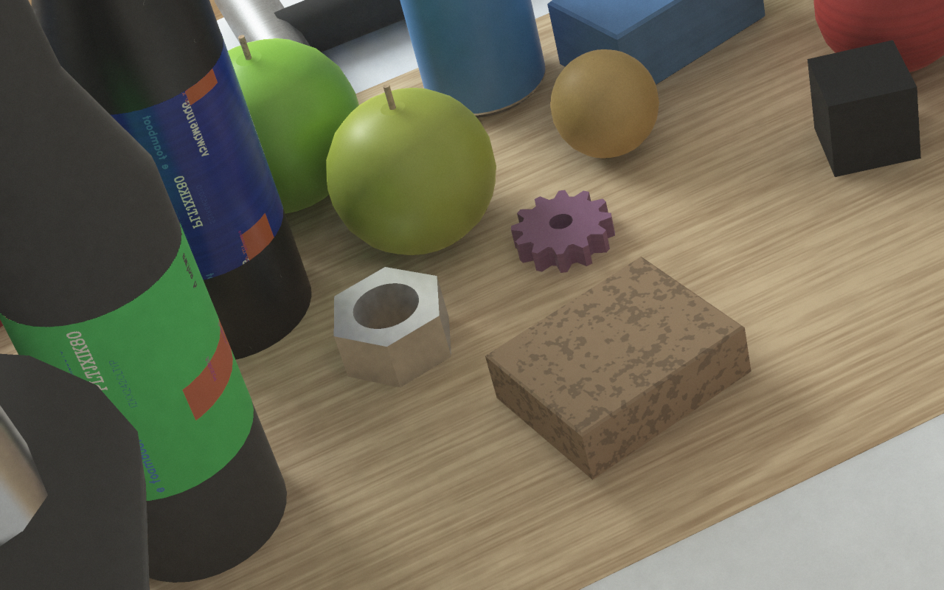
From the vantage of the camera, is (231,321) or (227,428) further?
(231,321)

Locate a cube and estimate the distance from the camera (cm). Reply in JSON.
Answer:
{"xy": [864, 108], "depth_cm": 64.4}

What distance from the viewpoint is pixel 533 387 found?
1.900ft

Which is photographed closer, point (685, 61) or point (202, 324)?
point (202, 324)

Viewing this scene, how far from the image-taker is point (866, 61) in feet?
2.161

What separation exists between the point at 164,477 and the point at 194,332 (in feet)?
0.163

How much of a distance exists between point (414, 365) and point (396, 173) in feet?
0.235

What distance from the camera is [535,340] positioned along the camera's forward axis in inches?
23.48

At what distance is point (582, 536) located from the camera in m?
0.555

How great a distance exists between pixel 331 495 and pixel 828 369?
0.567 feet

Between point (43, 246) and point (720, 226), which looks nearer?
point (43, 246)

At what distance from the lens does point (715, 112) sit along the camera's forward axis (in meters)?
0.710

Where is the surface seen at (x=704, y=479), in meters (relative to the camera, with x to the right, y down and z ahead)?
(0.075, 0.059, 0.562)

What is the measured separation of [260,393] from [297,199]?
92 millimetres

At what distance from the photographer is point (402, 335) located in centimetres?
61.5

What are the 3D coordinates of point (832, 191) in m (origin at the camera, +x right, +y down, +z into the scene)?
(0.135, -0.039, 0.658)

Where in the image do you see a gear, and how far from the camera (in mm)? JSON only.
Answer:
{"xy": [563, 231], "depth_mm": 658}

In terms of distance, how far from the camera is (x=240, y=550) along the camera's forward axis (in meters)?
0.575

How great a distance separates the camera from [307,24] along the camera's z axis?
2.593 ft
